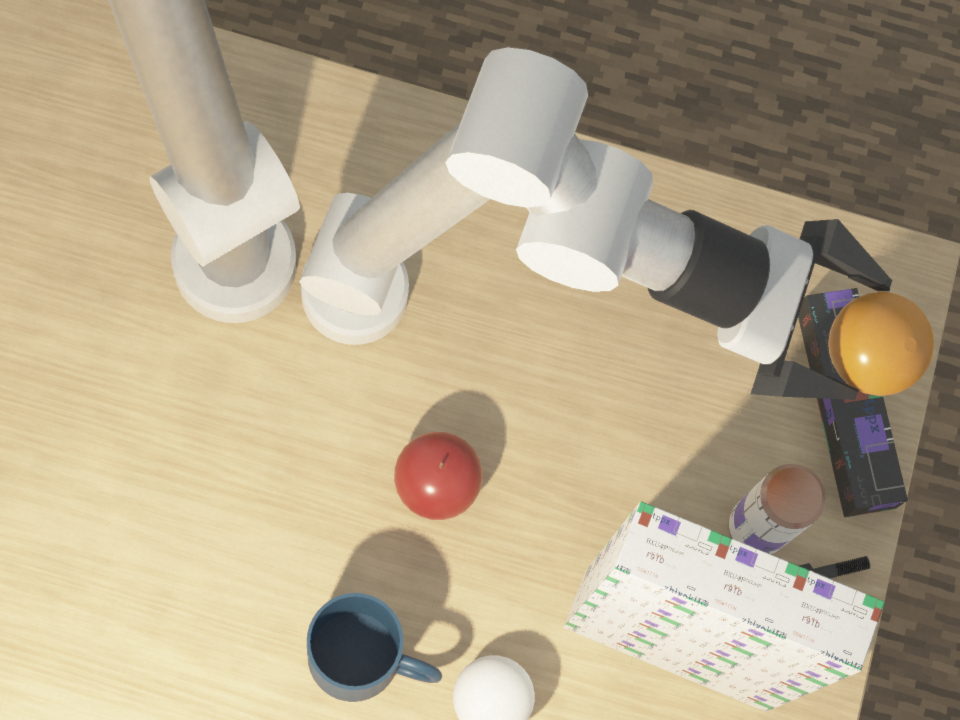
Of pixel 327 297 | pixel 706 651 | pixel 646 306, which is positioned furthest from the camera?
pixel 646 306

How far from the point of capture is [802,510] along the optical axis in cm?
151.5

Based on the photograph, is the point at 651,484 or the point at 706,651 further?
the point at 651,484

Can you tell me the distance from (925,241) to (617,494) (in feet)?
1.226

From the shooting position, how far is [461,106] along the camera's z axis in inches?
68.18

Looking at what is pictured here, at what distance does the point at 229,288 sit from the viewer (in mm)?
1631

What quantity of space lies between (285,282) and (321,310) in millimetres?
40

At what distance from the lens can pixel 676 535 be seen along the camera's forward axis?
133.3 cm

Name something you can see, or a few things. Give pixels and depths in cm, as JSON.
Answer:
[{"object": "box", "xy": [721, 611], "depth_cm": 132.0}, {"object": "ball", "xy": [493, 690], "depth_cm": 152.4}]

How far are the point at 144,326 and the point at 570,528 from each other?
0.408m

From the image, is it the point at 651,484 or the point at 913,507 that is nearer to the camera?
the point at 651,484

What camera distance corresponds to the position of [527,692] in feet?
5.045

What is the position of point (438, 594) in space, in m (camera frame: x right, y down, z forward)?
(-0.035, 0.198, 1.609)

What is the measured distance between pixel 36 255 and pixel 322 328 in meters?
0.260

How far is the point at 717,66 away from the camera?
2751mm

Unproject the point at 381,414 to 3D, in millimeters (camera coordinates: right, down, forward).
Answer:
(-85, 47, 1647)

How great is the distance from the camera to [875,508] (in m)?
1.634

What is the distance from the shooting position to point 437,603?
1.606m
